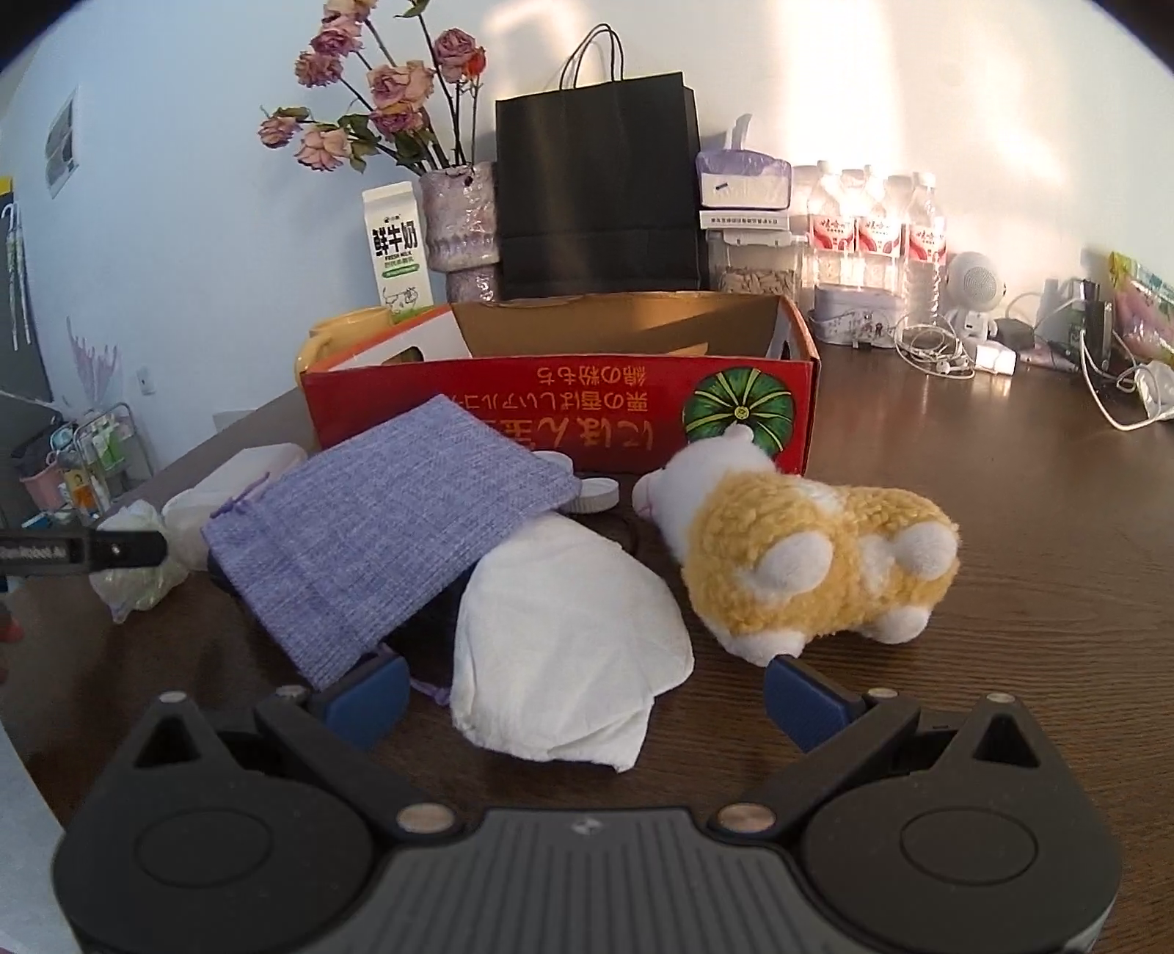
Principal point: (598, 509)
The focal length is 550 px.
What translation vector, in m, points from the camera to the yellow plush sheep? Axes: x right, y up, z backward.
[0.056, -0.009, -0.148]

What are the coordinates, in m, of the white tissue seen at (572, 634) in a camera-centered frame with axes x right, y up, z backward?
[-0.005, -0.034, -0.175]

